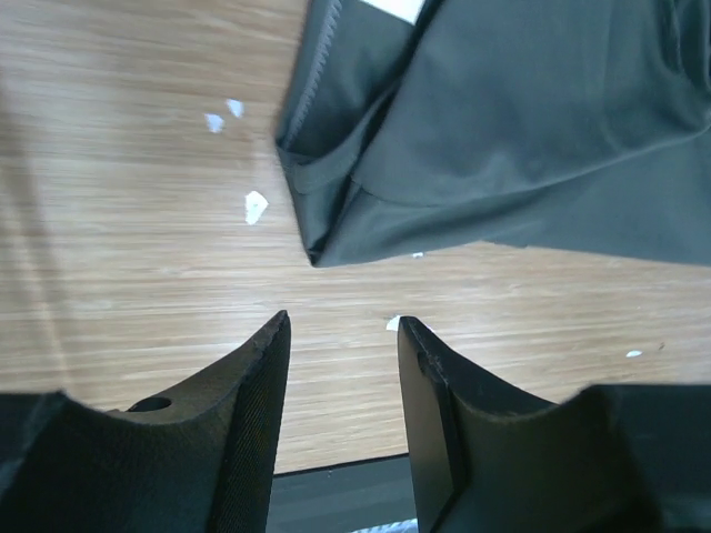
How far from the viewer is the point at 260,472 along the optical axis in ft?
0.303

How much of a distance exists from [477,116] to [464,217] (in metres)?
0.049

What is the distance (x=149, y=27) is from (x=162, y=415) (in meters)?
0.144

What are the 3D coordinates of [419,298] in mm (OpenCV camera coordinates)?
(38, 18, 264)

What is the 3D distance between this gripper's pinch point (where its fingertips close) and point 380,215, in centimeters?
6.9

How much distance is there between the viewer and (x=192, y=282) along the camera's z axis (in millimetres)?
215

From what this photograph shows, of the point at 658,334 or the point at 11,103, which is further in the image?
the point at 658,334

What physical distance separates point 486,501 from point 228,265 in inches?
6.98

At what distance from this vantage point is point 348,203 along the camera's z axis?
0.192 meters

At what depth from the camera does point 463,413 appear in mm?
66

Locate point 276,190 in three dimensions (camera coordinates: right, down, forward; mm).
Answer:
(-37, -36, 199)

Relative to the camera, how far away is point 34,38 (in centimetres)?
14.4

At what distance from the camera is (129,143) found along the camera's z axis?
0.171 m

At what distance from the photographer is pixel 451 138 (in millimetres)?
196

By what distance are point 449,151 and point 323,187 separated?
0.197ft

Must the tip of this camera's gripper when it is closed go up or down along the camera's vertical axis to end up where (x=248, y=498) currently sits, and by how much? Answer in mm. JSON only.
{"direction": "down", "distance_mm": 25}

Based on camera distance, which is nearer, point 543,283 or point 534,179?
point 534,179

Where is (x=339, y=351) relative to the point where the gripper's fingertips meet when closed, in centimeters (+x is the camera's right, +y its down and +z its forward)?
(-0.7, 3.3, 12.2)

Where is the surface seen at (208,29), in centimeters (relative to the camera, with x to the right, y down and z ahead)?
(-5.4, -8.7, 15.6)

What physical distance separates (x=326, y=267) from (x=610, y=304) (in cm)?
23.2

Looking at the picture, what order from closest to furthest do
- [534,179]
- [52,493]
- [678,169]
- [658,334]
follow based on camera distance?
[52,493] → [534,179] → [678,169] → [658,334]

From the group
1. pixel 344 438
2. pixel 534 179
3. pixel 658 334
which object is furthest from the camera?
pixel 658 334

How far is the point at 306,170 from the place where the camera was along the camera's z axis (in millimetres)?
179

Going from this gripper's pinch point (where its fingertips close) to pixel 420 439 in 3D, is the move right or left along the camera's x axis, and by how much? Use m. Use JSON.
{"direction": "right", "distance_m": 0.018}

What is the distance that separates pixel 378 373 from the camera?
11.57 inches

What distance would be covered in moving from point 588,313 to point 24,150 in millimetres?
344
